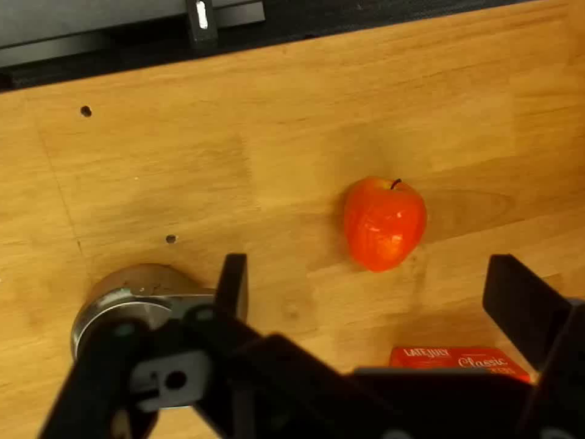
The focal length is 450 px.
Prompt: What is the true 3D distance from the teapot at [143, 279] to pixel [273, 317]? (in centimeters) Return JSON.
Response: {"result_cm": 14.6}

Prompt: How much further away from here is pixel [273, 317] than the teapot at [143, 279]? (in centimeters) Return JSON.
Response: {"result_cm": 8.4}

Prompt: What's the depth to pixel [78, 72]? (in centimeters) Return JSON.
Response: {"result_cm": 37.7}

Prompt: Estimate how far from the lens pixel [176, 328] is. (in centimeters) Return JSON.
Response: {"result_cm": 11.5}

Prompt: Pixel [468, 114] — depth? (in centimeters) Return JSON.
Response: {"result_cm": 44.6}

